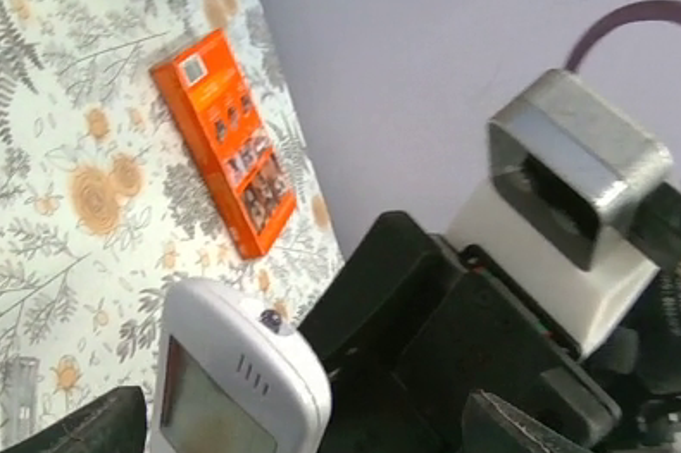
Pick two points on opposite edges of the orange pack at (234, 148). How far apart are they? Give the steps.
Actual size ≈ 17.2 cm
Edges: (185, 49), (277, 235)
Size in the image = √((277 - 185)² + (235 - 49)²) = 208 px
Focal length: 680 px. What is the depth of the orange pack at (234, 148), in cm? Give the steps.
Depth = focal length · actual size / size in the image = 680 · 17.2 / 208 = 56.2 cm
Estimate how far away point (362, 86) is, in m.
0.764
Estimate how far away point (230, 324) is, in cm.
13.7
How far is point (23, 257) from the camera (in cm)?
37.6
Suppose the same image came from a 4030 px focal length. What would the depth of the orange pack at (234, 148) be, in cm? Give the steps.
Depth = focal length · actual size / size in the image = 4030 · 17.2 / 208 = 333.2 cm
